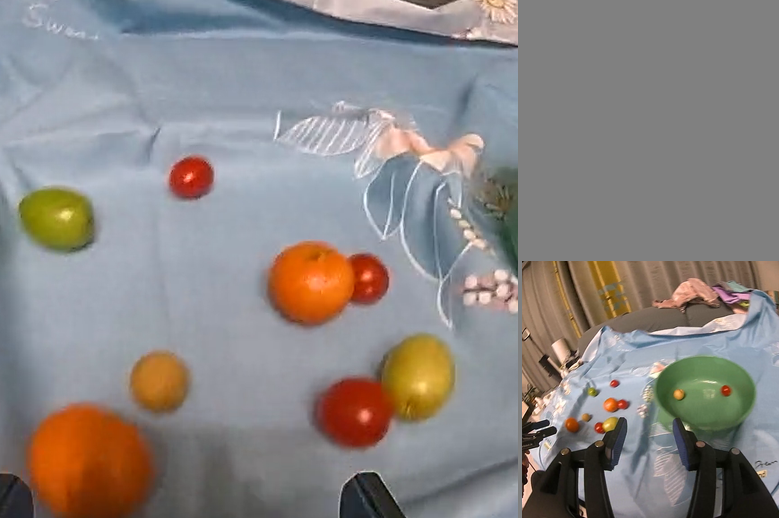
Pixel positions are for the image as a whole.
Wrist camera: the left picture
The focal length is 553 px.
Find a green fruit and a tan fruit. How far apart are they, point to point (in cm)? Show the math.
Green fruit: pixel (56, 216), depth ≈ 27.9 cm
Tan fruit: pixel (159, 380), depth ≈ 22.5 cm
Gap across the image ≈ 9.9 cm
Depth gap = 27.9 − 22.5 = 5.4 cm
Straight-line distance = √(gap across the image² + depth gap²) = √(9.9² + 5.4²) = 11.3 cm
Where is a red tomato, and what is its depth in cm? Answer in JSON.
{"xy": [370, 277], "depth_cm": 27.8}
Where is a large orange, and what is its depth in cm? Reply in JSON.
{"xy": [90, 464], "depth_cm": 17.7}
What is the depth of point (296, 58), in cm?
51.1
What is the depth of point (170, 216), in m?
0.32
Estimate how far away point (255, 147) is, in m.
0.35
